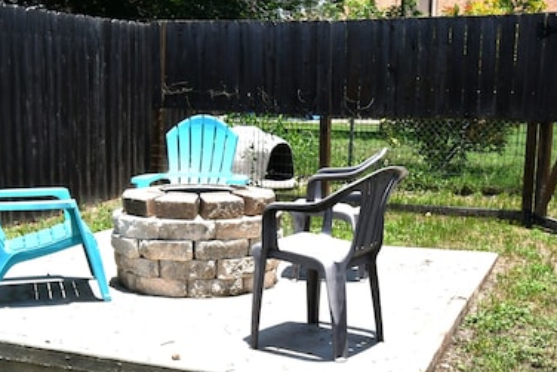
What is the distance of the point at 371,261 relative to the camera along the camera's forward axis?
4.12 m

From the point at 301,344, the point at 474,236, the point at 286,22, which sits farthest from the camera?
the point at 286,22

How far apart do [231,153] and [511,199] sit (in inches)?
188

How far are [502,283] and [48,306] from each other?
3.12m

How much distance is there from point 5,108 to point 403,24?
161 inches

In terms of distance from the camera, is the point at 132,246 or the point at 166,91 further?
the point at 166,91

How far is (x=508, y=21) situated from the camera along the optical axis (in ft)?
27.1

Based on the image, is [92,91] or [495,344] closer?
[495,344]

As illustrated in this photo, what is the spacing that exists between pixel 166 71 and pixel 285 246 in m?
6.20

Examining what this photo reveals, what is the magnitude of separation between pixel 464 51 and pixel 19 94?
4.38m

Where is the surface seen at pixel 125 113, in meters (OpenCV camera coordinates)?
(-1.75, -0.83, 9.46)

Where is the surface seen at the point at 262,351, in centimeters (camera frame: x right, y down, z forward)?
(-7, 80, 395)

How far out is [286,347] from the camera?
4.05 meters

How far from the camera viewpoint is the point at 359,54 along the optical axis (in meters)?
8.93

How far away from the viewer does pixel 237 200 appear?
5.05m

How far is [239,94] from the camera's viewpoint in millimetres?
9462

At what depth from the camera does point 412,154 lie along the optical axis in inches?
428

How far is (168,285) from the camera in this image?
16.4 feet

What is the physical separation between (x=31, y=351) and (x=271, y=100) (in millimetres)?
5774

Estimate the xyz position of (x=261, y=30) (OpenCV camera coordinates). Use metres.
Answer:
(-0.19, -1.72, 9.31)

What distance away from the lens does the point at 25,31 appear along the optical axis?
786cm

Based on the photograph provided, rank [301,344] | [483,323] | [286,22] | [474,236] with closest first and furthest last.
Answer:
1. [301,344]
2. [483,323]
3. [474,236]
4. [286,22]
